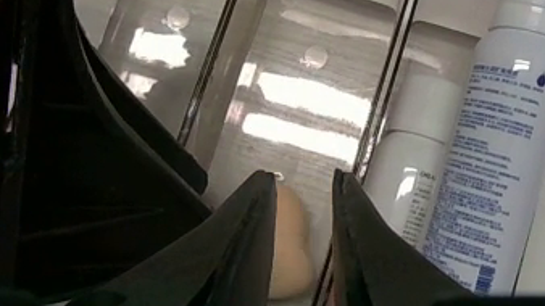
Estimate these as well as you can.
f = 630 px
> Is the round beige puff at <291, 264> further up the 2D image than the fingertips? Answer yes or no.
No.
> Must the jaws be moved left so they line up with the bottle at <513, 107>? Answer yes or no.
No
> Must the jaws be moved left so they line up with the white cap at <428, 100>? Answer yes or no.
No
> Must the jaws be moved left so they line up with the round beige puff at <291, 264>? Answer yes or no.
Yes
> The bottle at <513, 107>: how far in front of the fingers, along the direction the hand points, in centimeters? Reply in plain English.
In the gripper's forward direction, the gap from the tips to the bottle at <513, 107> measures 8.3 centimeters.
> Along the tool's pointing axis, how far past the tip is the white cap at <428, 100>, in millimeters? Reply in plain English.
In the gripper's forward direction, the gap from the tips to the white cap at <428, 100> measures 118 millimeters.
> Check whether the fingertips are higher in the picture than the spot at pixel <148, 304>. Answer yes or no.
Yes.
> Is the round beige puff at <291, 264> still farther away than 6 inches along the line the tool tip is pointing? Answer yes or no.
No
